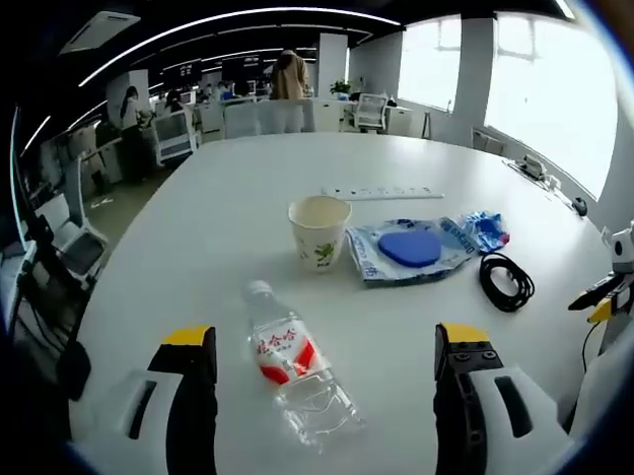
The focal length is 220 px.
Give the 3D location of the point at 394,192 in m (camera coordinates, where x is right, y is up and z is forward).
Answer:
(0.171, 0.100, 0.447)

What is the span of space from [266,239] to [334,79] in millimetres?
5906

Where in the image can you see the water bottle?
(295,364)

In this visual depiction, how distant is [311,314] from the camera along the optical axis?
0.226 metres

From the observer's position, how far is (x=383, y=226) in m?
0.336

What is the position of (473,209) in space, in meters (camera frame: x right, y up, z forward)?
(0.379, 0.067, 0.416)

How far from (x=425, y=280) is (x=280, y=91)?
262.8cm

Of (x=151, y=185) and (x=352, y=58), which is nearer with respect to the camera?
(x=151, y=185)

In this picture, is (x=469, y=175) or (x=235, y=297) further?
(x=469, y=175)

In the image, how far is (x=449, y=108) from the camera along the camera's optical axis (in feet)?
7.412

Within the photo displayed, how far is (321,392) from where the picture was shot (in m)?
0.121

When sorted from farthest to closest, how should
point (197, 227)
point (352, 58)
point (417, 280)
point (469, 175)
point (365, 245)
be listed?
point (352, 58), point (469, 175), point (197, 227), point (365, 245), point (417, 280)

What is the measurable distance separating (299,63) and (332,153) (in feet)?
7.293

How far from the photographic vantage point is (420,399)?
144mm

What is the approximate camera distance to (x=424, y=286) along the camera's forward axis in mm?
252

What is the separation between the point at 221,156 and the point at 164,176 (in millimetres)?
2354

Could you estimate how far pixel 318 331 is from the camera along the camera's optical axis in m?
0.210

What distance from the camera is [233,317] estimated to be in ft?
0.716

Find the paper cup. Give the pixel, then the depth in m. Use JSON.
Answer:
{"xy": [320, 232], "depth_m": 0.222}
